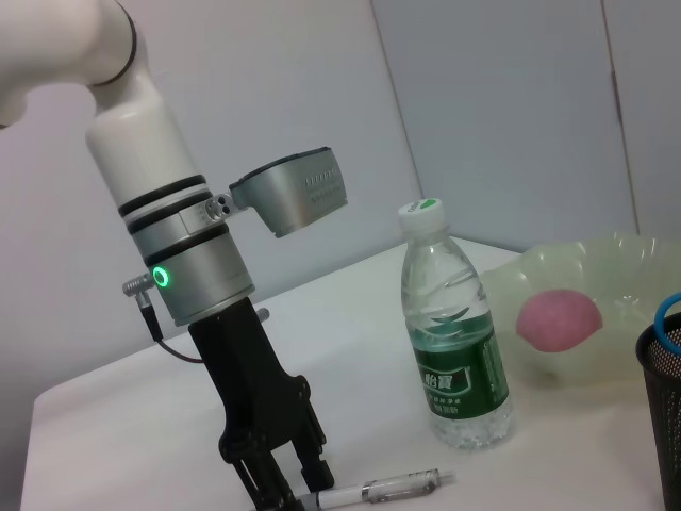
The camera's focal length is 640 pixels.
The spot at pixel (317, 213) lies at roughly 15.8 in from the camera.
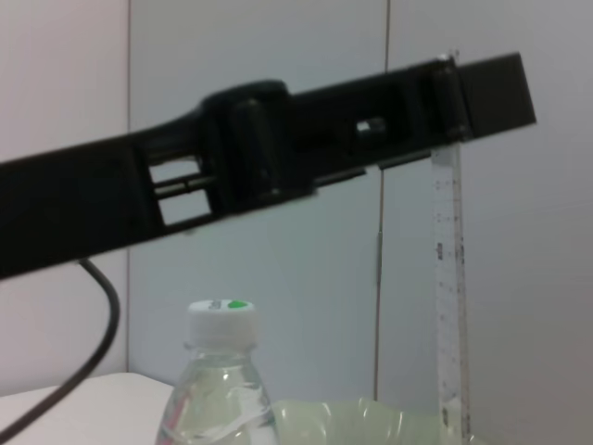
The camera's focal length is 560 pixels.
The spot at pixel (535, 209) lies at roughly 16.9 in from the camera.
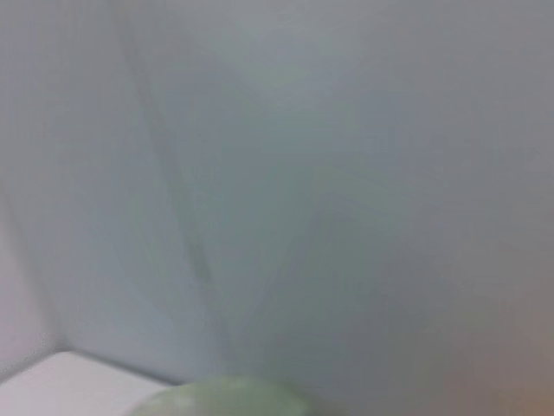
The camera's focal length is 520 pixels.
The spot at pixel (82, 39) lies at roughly 21.1 in from the camera.
